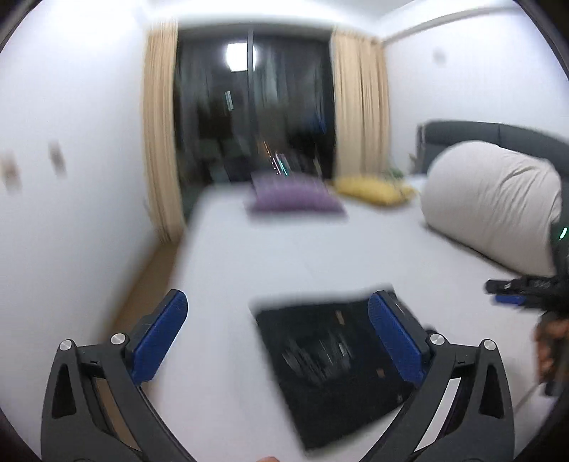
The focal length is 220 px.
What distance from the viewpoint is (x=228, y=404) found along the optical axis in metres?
0.184

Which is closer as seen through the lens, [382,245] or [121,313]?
[382,245]

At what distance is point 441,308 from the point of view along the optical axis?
305mm

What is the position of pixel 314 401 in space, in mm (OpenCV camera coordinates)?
(36, 184, 182)

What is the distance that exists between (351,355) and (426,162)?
8.022 ft

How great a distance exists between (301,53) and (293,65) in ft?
0.801

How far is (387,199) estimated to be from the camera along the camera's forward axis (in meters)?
0.981

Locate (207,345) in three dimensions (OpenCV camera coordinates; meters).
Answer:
(-0.104, 0.163, 0.269)

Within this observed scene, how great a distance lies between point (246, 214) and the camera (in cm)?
86.2

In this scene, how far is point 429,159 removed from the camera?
6.214ft

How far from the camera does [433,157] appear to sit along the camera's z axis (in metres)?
1.839

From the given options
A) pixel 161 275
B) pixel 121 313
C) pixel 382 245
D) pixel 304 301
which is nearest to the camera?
pixel 304 301

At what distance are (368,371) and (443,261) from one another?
0.426 m

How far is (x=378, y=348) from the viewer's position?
24.1 centimetres

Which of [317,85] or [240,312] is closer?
[240,312]

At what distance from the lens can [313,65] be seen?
2.443 metres

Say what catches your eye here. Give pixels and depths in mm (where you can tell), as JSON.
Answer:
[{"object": "big cream pillow", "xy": [494, 213]}, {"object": "purple cushion", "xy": [295, 199], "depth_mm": 828}, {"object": "yellow cushion", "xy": [370, 188]}, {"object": "white bed", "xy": [249, 256], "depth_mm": 531}, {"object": "black denim pants", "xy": [334, 366], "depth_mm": 225}]

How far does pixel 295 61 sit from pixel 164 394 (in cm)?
342.2
